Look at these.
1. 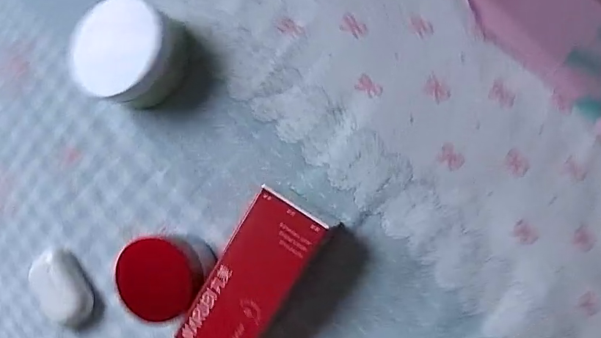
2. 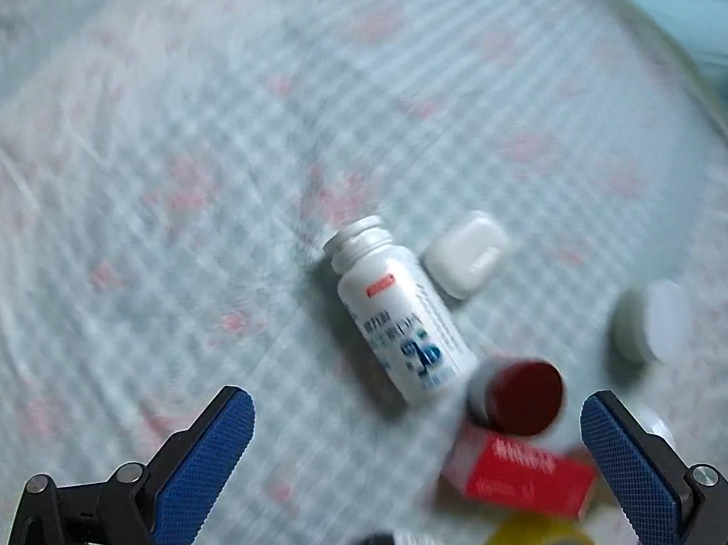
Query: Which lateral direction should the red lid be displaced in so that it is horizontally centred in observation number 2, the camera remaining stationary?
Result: Left.
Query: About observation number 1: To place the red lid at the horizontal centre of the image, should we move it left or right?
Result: Right.
